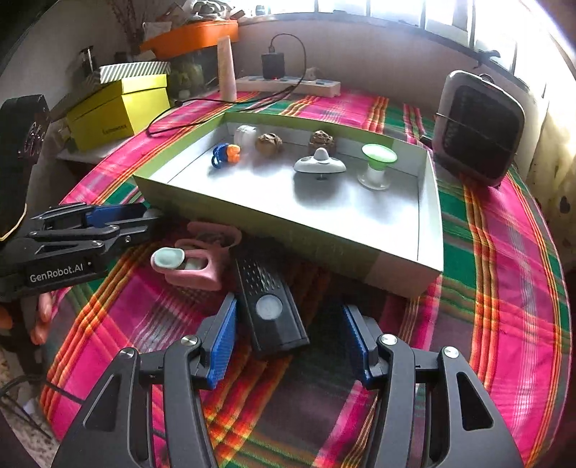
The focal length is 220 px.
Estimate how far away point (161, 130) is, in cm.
31.4
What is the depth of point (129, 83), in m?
0.26
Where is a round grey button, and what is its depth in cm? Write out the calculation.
Location: (270, 306)
Opposite edges: (255, 307), (282, 307)
Span in pixels = 282 - 255 = 27 px
Physical span: about 1.3 cm
Distance from the camera = focal length * physical span / span in pixels = 220 * 1.3 / 27 = 10.6 cm
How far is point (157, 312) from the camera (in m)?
0.12
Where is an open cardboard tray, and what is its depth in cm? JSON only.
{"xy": [430, 216], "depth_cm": 13.4}
